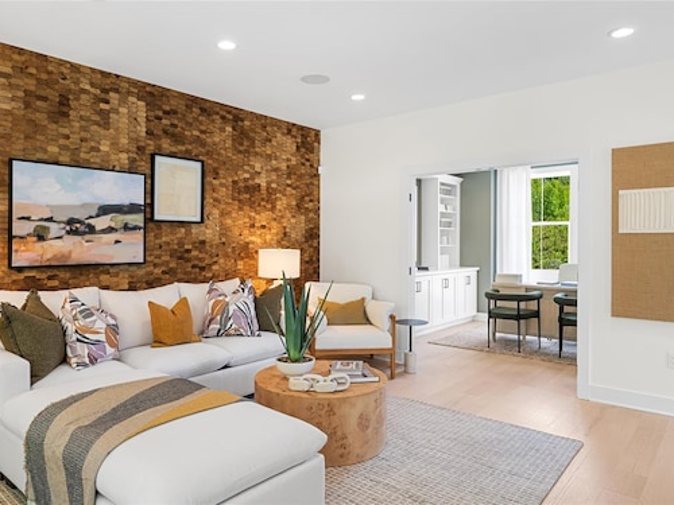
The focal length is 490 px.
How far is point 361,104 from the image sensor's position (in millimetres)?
4778

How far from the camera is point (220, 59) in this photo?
11.7ft

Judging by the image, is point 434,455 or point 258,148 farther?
point 258,148

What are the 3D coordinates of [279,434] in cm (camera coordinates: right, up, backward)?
(-23, -73, -199)

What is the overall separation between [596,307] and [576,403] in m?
0.77

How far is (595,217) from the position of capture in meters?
4.05

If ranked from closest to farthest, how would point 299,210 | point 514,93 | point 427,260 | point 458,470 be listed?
point 458,470
point 514,93
point 299,210
point 427,260

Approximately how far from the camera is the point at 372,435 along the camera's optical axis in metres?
2.87

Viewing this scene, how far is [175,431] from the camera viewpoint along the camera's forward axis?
1936 mm

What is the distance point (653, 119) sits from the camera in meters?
3.80

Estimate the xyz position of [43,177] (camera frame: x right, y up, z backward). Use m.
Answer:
(-2.09, 0.54, -3.42)

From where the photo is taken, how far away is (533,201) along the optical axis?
7832 mm

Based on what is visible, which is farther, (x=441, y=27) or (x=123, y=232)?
(x=123, y=232)

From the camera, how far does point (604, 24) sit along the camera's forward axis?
3.13 m

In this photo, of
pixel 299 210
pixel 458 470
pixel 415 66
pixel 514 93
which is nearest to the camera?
pixel 458 470

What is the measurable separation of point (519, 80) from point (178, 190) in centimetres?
303

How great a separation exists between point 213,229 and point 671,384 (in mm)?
3910

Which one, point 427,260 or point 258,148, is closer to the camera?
point 258,148

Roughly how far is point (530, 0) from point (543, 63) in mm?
1091

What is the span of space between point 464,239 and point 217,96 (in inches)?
198

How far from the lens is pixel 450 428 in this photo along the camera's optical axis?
3.35 meters

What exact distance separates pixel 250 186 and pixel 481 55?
8.21 feet

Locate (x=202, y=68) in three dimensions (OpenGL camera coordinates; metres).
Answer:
(-1.03, 1.41, -3.74)
